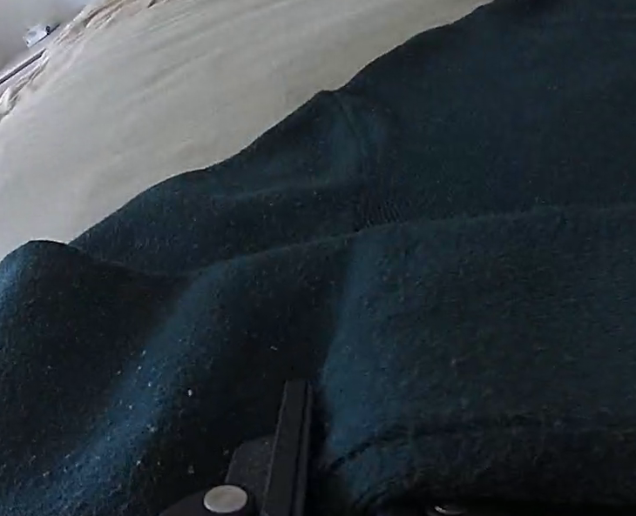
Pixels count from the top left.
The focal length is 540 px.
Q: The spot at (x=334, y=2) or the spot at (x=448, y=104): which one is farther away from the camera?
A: the spot at (x=334, y=2)
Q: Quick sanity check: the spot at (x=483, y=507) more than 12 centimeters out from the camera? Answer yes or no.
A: no
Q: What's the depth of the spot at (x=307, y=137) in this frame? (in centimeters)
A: 24.7 centimeters
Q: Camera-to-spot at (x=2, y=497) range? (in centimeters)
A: 12.8 centimeters
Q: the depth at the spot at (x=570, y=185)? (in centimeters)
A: 16.8 centimeters
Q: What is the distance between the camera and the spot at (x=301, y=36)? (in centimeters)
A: 35.2 centimeters
